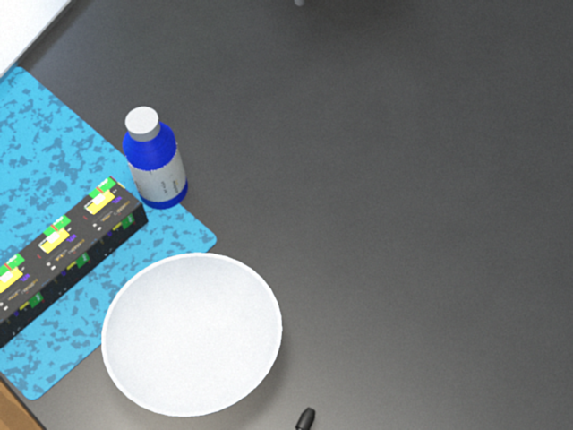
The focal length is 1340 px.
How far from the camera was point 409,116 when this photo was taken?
1357 millimetres

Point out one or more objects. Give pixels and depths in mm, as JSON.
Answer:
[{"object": "bottle", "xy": [154, 159], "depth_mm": 1254}]

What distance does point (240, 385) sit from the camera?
1203 millimetres

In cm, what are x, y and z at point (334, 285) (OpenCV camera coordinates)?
(4.5, 6.6, 126.4)

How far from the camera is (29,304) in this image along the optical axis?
124.8 centimetres

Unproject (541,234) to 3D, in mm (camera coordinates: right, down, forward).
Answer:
(241, 18, 1272)

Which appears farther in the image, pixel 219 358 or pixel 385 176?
pixel 385 176

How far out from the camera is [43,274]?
1256 mm

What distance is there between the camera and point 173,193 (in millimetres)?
1306

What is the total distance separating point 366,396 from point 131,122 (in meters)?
0.33

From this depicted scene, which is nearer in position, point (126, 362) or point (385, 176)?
point (126, 362)

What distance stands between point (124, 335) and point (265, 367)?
0.14 meters

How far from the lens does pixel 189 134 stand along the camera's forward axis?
137.1cm

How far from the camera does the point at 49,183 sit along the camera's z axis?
53.28 inches

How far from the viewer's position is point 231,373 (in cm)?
122.1

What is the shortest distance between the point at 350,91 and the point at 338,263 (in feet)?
0.67

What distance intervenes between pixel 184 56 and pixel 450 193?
0.33 m
